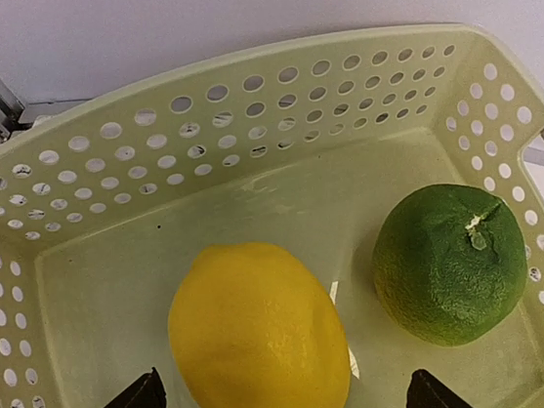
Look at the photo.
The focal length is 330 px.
**Question:** Let me know the depth of the point at <24, 254>.
**Answer:** 153 mm

**Question:** Tell me how far it is between the point at <344, 21> and the point at <24, 254>.
**Answer:** 225 mm

**Question:** What's the distance from my viewpoint to the point at <344, 21>?
**Answer:** 163 mm

**Question:** How much is the distance from the point at <260, 52> to the point at <241, 122>?
**Answer:** 36 mm

**Question:** How far is the point at <540, 196> from me, looking through this camera?
**Answer:** 130 mm

**Question:** The point at <299, 72> — depth?
**Answer:** 130 mm

**Question:** I'm wondering how far the point at <540, 196> is from the point at <301, 151>.
**Answer:** 133 mm

